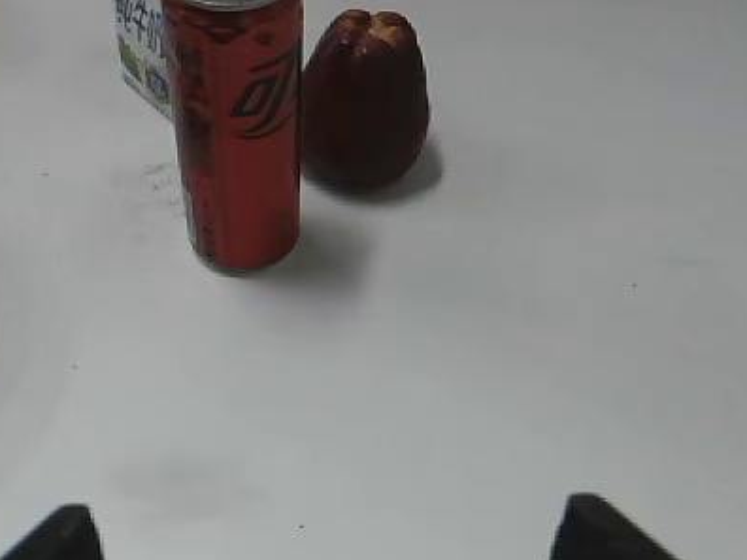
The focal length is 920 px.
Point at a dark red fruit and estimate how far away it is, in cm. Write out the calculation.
Position in the image: (365, 97)
Edges: (365, 10), (365, 193)
Apparent size = 193 − 10 = 183 px
Physical size ≈ 8.6 cm
Distance from the camera = focal length × physical size ÷ apparent size = 920 × 8.6 ÷ 183 = 43.2 cm
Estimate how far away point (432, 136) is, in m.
0.51
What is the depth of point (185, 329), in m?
0.42
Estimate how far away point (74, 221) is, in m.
0.47
